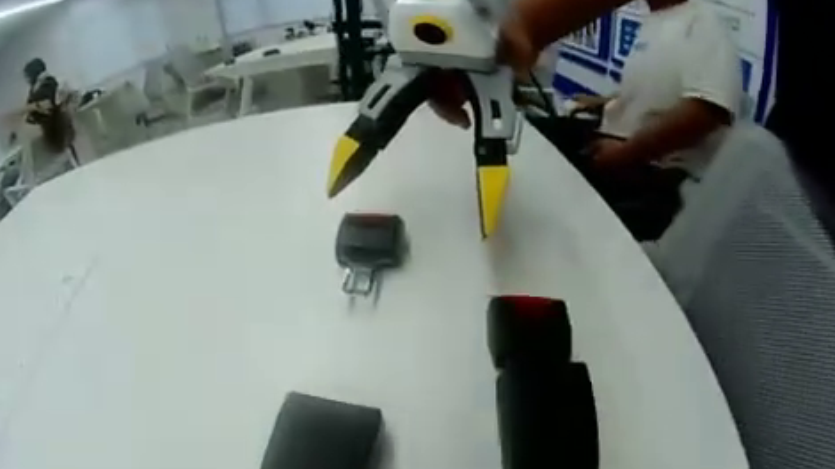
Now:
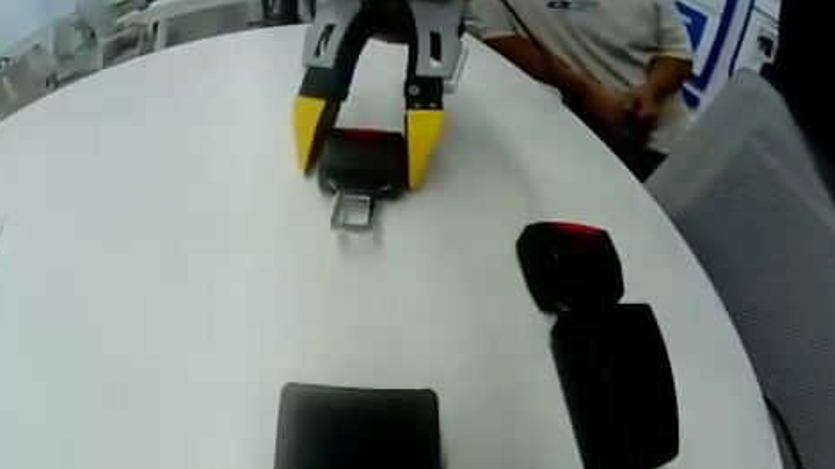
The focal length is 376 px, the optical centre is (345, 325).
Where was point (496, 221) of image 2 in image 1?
[483, 291]
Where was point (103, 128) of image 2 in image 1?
[187, 189]
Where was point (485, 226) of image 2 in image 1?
[471, 296]
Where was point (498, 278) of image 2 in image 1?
[469, 338]
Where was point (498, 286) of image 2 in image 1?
[467, 345]
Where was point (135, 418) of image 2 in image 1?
[185, 408]
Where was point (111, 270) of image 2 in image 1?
[183, 308]
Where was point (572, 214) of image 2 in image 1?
[561, 284]
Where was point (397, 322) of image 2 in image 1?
[377, 366]
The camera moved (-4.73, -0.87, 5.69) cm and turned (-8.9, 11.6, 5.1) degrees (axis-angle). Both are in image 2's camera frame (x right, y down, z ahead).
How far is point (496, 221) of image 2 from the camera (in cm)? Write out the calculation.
In image 1: (483, 291)
Lens distortion: too large to triangulate
Depth by eye ~ 20.1 cm
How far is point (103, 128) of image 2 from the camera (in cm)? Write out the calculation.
In image 1: (187, 189)
Lens distortion: too large to triangulate
Depth by eye ~ 28.2 cm
